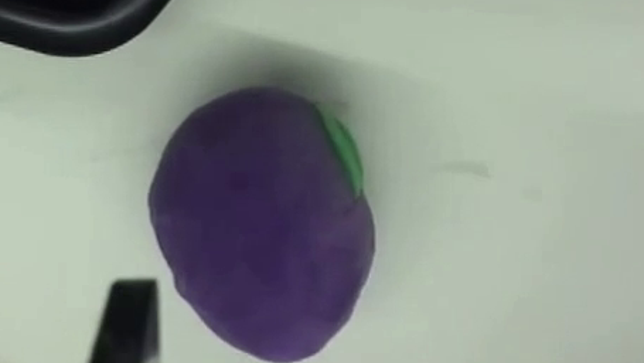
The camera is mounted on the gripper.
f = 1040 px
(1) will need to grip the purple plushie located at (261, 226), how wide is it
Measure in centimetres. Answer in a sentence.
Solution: I'd estimate 6.5 cm.
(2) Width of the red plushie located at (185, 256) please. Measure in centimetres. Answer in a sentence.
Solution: I can't answer that: there isn't a red plushie in the photo.
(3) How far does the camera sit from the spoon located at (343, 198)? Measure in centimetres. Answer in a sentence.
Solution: This image doesn't seem to have a spoon in it.
